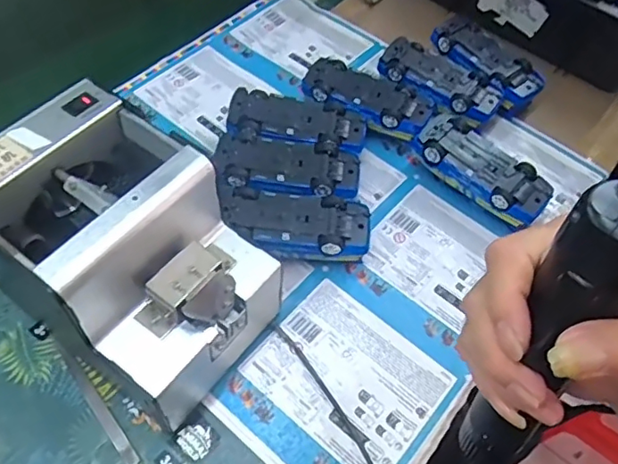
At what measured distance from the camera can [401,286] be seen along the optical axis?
18.79 inches

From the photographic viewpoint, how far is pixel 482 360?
25.7 cm

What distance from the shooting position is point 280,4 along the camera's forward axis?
0.694 metres

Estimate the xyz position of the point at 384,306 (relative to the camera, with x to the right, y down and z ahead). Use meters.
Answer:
(0.064, 0.062, 0.466)

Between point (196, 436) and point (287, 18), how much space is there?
50.4 cm

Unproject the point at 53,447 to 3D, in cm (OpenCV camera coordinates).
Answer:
(-17.7, 14.9, 38.4)

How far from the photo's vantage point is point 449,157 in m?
0.517

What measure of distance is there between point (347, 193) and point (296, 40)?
0.267 m

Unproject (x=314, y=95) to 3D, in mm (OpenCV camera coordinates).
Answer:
(5, -138, 558)

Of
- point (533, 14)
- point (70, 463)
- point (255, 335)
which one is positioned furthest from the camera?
point (533, 14)

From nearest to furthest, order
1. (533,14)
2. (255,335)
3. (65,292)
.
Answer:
(65,292) → (255,335) → (533,14)

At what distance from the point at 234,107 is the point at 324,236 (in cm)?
16.3

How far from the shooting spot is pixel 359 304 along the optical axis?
1.523 feet

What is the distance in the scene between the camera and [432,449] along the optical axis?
401mm

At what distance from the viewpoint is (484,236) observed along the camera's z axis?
20.40 inches

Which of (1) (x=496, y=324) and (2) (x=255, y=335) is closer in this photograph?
(1) (x=496, y=324)

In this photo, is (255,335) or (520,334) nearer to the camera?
(520,334)

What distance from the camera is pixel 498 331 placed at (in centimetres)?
24.0

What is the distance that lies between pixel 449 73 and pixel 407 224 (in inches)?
7.16

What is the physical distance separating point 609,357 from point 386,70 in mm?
444

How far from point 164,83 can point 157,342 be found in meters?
0.344

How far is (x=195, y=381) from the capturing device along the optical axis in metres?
0.418

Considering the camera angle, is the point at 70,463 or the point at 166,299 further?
the point at 70,463
